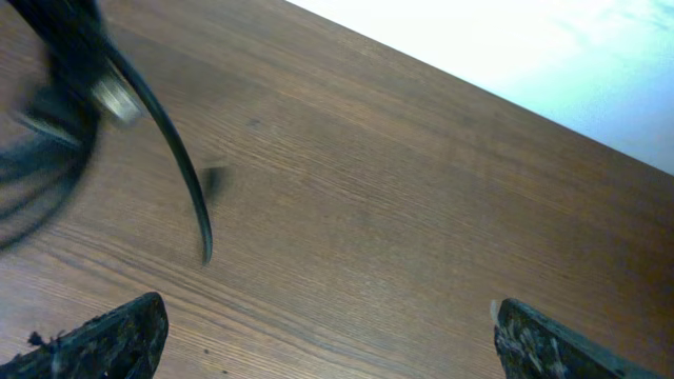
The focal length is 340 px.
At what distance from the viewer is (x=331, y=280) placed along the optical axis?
372mm

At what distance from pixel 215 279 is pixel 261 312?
2.26 inches

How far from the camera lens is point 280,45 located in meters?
0.46

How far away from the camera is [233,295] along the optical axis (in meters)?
0.34

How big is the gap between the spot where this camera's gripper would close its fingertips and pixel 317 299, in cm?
28.0

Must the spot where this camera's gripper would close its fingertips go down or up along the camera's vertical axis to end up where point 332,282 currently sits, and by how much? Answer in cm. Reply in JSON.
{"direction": "down", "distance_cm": 6.7}

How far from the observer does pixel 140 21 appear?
42.1 cm

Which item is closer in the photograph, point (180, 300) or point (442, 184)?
point (180, 300)

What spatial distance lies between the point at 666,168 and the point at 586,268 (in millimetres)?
254

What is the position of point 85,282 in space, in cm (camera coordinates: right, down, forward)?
(-23.4, 8.9, 31.9)

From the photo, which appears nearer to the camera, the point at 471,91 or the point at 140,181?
the point at 140,181

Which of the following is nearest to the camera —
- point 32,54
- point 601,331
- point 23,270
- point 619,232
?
point 23,270

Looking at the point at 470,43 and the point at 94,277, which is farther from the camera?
the point at 470,43

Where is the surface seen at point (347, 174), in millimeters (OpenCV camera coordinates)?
(16, -18, 417)

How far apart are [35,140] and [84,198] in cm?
8.2

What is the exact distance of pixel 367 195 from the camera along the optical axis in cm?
41.4

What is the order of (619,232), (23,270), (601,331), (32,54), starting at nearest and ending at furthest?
(23,270) → (32,54) → (601,331) → (619,232)

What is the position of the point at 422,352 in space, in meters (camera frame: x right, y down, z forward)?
(0.097, 0.177, 0.369)

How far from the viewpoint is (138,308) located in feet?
0.27

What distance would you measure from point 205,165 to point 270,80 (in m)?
0.14

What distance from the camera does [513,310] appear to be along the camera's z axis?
8.7 cm

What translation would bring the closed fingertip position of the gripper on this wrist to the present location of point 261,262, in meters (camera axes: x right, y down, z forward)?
(-0.076, 0.043, 0.267)

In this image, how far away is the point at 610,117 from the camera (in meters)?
0.49

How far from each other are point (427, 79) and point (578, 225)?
0.972 ft

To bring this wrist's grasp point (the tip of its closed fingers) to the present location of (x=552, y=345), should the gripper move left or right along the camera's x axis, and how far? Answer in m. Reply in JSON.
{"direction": "right", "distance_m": 0.046}

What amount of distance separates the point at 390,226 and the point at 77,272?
0.32 m

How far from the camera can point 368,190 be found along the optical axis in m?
0.42
